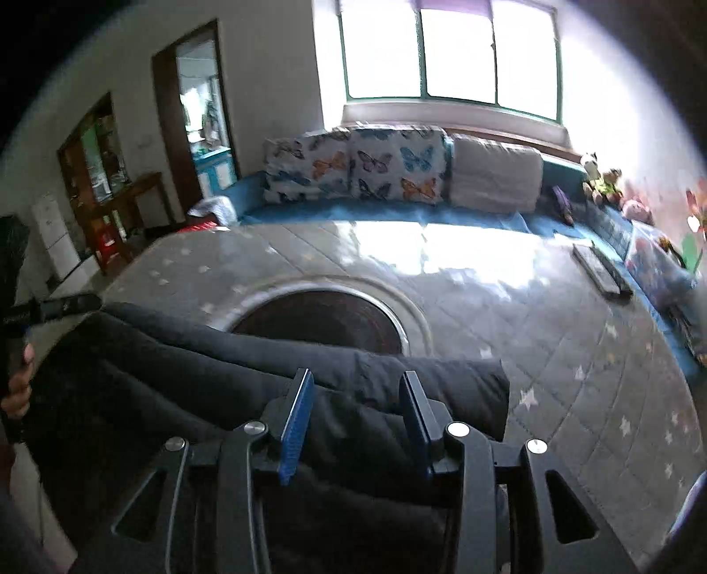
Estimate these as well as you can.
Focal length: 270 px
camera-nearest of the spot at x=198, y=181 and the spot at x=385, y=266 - the spot at x=385, y=266
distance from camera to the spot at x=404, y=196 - 1.60 m
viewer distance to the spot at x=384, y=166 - 1.57 m
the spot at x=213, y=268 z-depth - 0.45 m
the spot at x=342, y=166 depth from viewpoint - 1.65 m
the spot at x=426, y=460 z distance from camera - 0.07 m
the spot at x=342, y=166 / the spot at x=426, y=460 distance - 1.86 m
